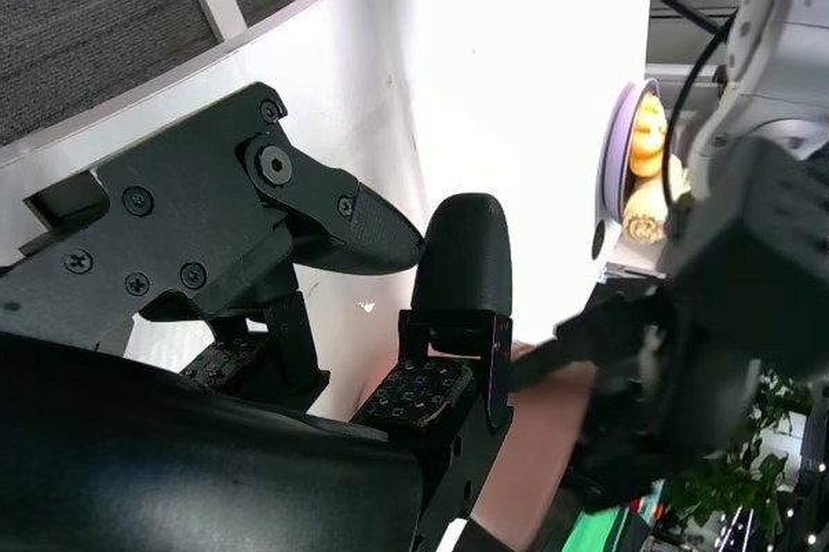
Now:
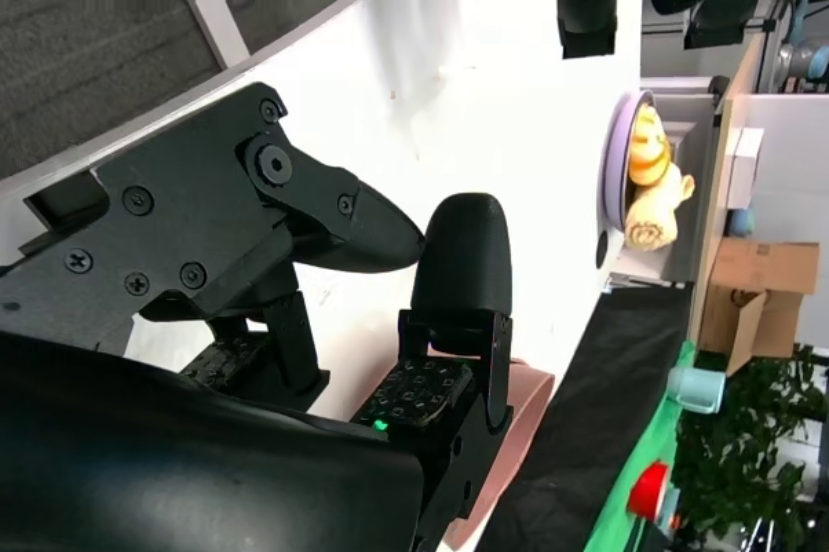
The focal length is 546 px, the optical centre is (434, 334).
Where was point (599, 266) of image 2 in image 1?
[595, 257]
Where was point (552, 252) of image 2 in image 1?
[548, 243]
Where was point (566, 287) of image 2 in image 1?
[561, 278]
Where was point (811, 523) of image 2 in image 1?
[790, 513]
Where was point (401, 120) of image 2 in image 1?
[398, 107]
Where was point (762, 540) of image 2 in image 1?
[741, 527]
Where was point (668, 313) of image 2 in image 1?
hidden
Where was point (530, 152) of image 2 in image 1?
[530, 141]
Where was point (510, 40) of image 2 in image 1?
[514, 25]
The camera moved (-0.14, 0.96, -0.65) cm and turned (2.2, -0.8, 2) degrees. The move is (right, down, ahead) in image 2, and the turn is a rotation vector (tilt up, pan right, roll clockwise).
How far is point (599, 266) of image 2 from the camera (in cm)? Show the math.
In image 1: (595, 257)
Lens distortion: small
Without the rotation = (595, 257) rotated by (-2.2, 0.8, -2) degrees = (600, 272)
Parallax in y = 272 - 266 = 6 px, too small to triangulate
Estimated depth ≈ 77.3 cm
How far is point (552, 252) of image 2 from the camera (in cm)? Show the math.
In image 1: (548, 243)
Lens distortion: small
Without the rotation = (548, 243) rotated by (-2.2, 0.8, -2) degrees = (552, 260)
Parallax in y = 260 - 252 = 8 px, too small to triangulate
Estimated depth ≈ 60.8 cm
